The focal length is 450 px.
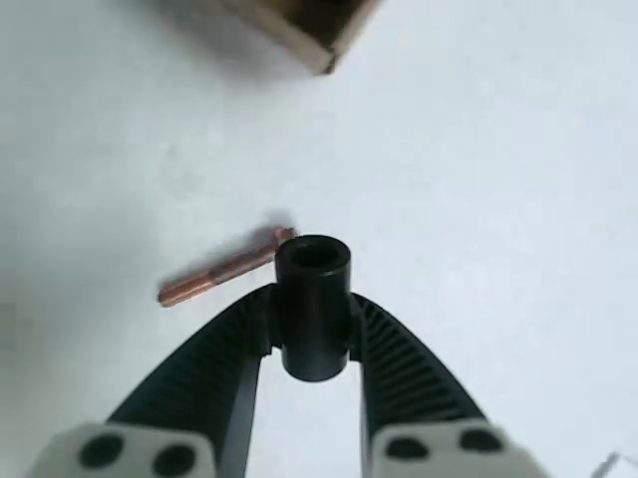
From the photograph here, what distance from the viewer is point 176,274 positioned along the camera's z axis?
0.217 meters

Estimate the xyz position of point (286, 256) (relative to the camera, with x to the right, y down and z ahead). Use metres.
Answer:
(-0.011, 0.005, 0.125)

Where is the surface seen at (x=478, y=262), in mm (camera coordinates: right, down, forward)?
(75, 12, 223)

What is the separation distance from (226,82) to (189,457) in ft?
0.527

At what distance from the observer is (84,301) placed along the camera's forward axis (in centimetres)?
21.8

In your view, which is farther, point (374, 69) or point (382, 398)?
point (374, 69)

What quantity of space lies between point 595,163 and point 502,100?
2.20 inches

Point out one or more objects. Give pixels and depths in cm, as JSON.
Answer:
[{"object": "black sleeve", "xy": [314, 345], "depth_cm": 12.7}]

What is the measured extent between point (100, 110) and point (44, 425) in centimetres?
16.7

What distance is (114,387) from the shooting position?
0.231 meters

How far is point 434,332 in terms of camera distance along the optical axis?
0.763 feet

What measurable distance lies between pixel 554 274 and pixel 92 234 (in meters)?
0.225

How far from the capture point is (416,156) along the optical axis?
207mm

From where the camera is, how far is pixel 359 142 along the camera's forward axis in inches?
8.03

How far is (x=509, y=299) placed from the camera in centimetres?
23.0

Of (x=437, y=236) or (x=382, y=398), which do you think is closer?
(x=382, y=398)

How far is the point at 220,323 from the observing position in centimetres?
11.7
